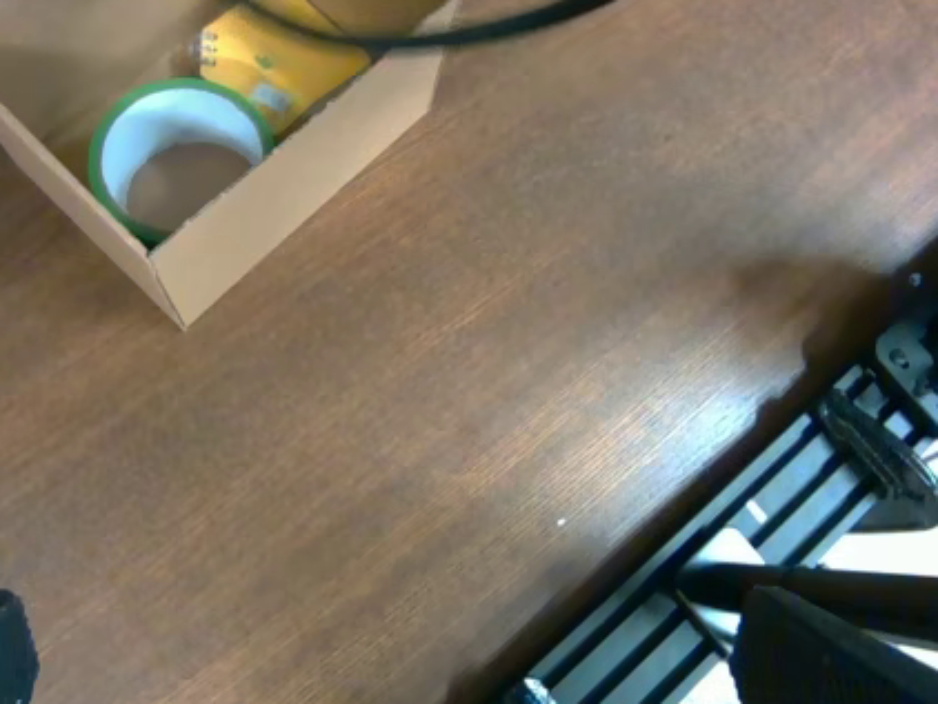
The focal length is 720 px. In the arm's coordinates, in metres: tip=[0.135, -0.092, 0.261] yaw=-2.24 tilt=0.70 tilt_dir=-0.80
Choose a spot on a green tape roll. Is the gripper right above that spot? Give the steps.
Green tape roll: at (176, 112)
Spot straight below the gripper: (329, 565)
Gap right in the picture ≈ -0.085 m
Gap up in the picture ≈ 0.226 m
Picture right, in the arm's axes = (cos(yaw), sin(yaw)) = (cos(-2.24), sin(-2.24)) = (-0.620, -0.784)
Picture up, in the arm's axes = (-sin(yaw), cos(yaw)) = (0.784, -0.620)
Move = gap right * picture right + gap up * picture up = -0.085 * (-0.620, -0.784) + 0.226 * (0.784, -0.620) = (0.230, -0.073) m
New position = tip + move = (0.135, -0.092) + (0.230, -0.073) = (0.365, -0.165) m
Distance to move = sqrt(0.230^2 + (-0.073)^2) = 0.241 m
Lined up (within 0.02 m)? 0.241 >= 0.02, so no
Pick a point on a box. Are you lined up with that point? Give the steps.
Box: at (52, 38)
Spot straight below the gripper: (329, 565)
Gap right in the picture ≈ -0.142 m
Gap up in the picture ≈ 0.244 m
Picture right, in the arm's axes = (cos(yaw), sin(yaw)) = (cos(-2.24), sin(-2.24)) = (-0.620, -0.784)
Picture up, in the arm's axes = (-sin(yaw), cos(yaw)) = (0.784, -0.620)
Move = gap right * picture right + gap up * picture up = -0.142 * (-0.620, -0.784) + 0.244 * (0.784, -0.620) = (0.279, -0.040) m
New position = tip + move = (0.135, -0.092) + (0.279, -0.040) = (0.414, -0.132) m
Distance to move = sqrt(0.279^2 + (-0.040)^2) = 0.282 m
Lined up (within 0.02 m)? 0.282 >= 0.02, so no
